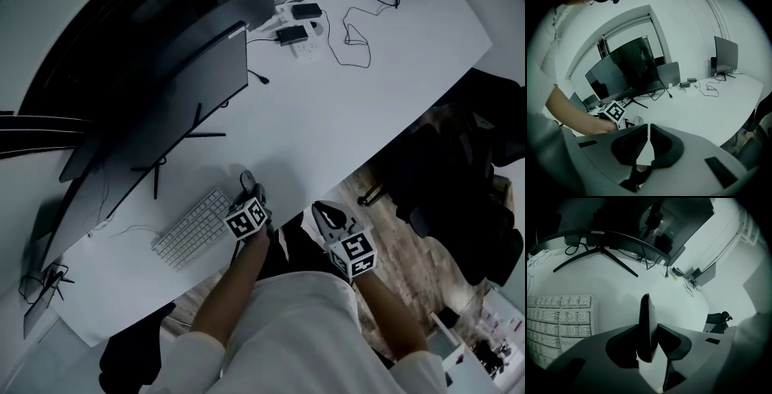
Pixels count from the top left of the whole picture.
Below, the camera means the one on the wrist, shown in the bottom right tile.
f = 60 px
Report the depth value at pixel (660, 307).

About 0.190 m.

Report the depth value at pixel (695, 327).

About 0.238 m.

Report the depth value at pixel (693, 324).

About 0.242 m.

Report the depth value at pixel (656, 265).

About 0.407 m.

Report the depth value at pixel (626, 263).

About 0.234 m.

